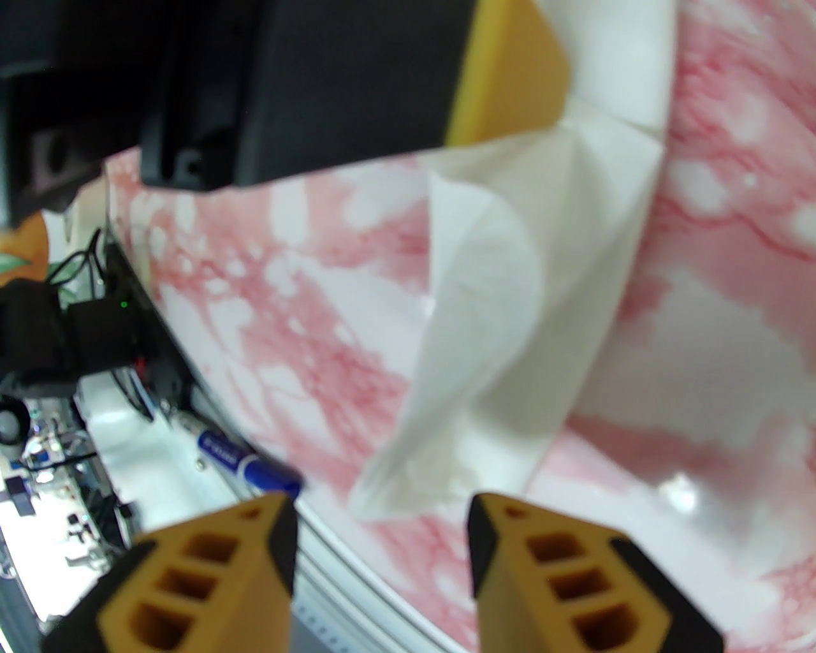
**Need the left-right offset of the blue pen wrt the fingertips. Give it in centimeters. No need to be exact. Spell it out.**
Left by eight centimetres.

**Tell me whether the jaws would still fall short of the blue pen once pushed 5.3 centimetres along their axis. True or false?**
True.

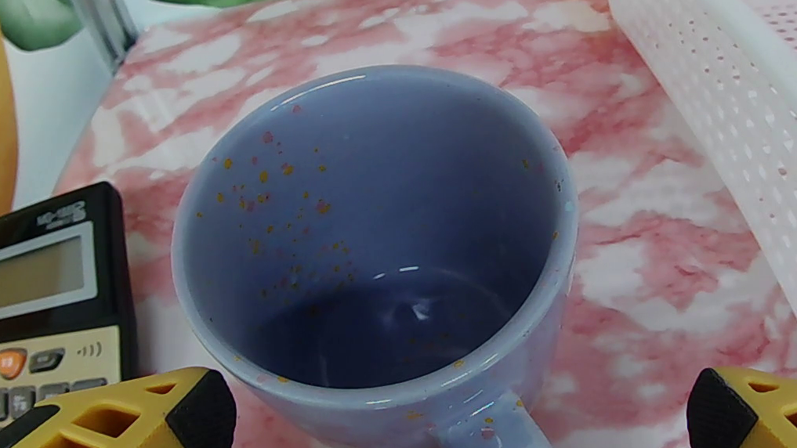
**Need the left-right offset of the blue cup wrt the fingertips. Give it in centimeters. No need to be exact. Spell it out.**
Left by two centimetres.

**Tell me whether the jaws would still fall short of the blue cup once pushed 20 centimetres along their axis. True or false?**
False.

